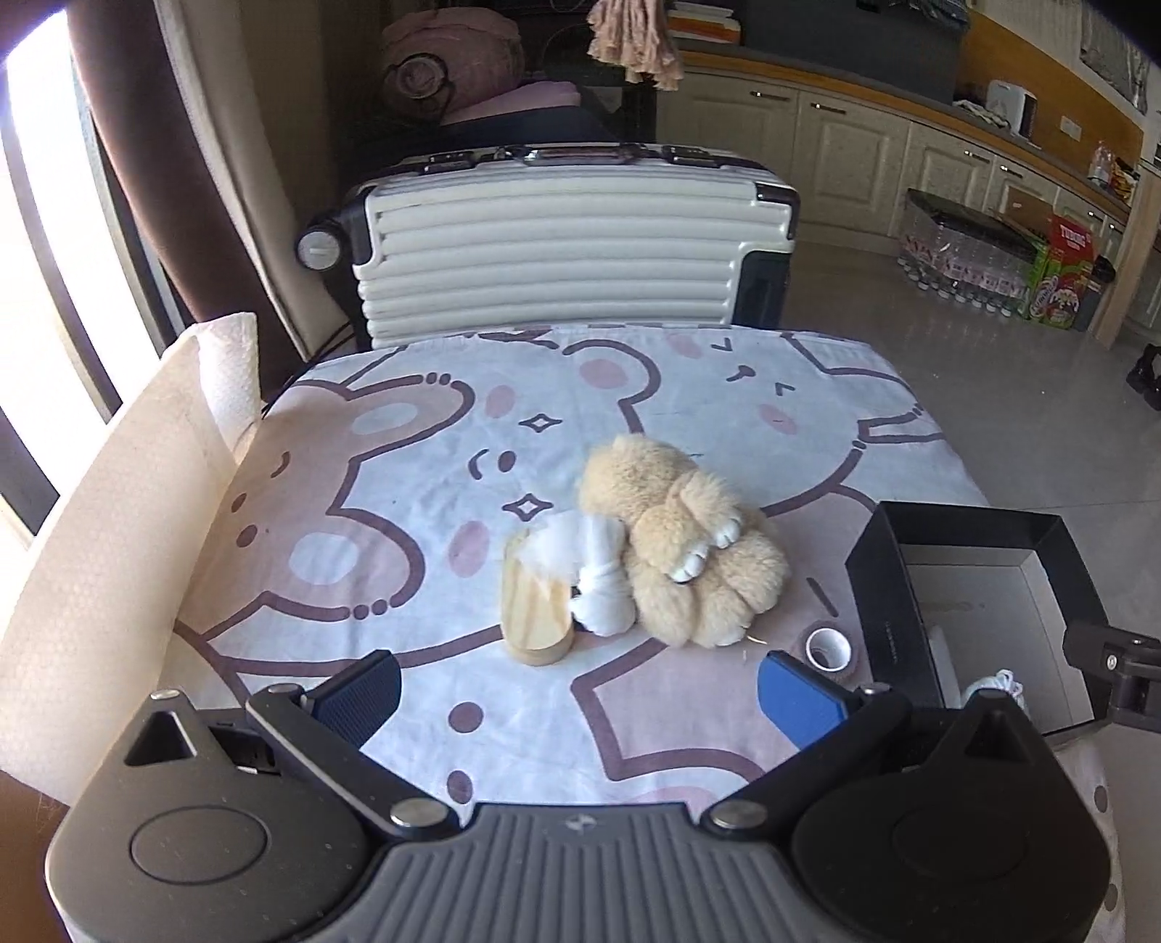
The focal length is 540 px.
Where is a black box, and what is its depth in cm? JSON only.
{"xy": [993, 581], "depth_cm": 35.5}
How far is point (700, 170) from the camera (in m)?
0.476
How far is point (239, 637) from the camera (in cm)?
34.6
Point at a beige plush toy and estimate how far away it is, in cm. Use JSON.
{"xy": [703, 568], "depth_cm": 31.9}
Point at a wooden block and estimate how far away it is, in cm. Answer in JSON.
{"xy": [534, 607], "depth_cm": 33.0}
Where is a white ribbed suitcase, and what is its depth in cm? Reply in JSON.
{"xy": [558, 233], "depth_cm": 49.1}
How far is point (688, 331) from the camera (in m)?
0.557
